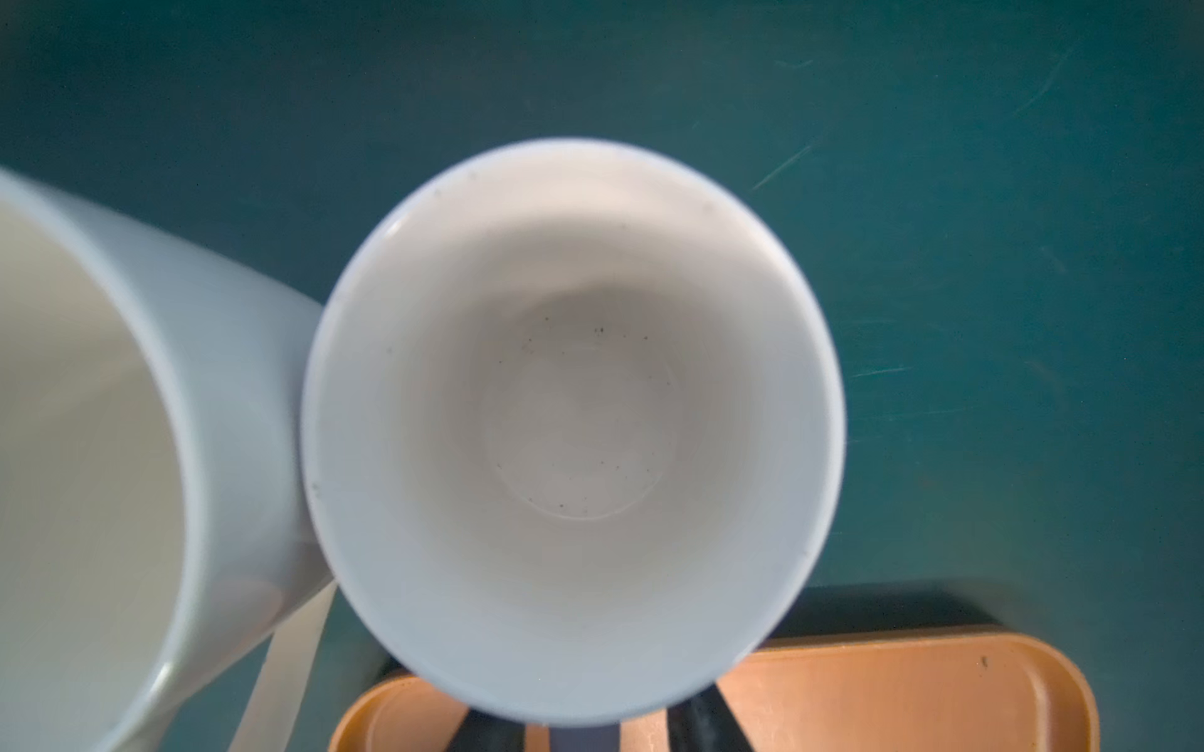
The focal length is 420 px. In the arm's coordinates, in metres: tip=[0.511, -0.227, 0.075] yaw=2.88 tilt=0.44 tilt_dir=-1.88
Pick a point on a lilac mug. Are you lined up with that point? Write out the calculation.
Lilac mug: pixel (574, 422)
Going straight down, the gripper lands at: (593, 646)
Gap right in the image ≈ -0.006 m
Gap up in the image ≈ 0.045 m
Image right, in the arm's axes = (cos(yaw), sin(yaw)) = (cos(2.88), sin(2.88)) = (-0.966, 0.259)
Image up, in the arm's axes = (-sin(yaw), cos(yaw)) = (-0.259, -0.966)
Move = gap right × image right + gap up × image up = -0.006 × (-0.966, 0.259) + 0.045 × (-0.259, -0.966) = (-0.006, -0.045) m
Target = tip + move = (0.511, -0.227) + (-0.006, -0.045) = (0.505, -0.272) m
Distance to move = √((-0.006)² + (-0.045)²) = 0.045 m
Lined up (within 0.02 m)? 0.045 ≥ 0.02, so no
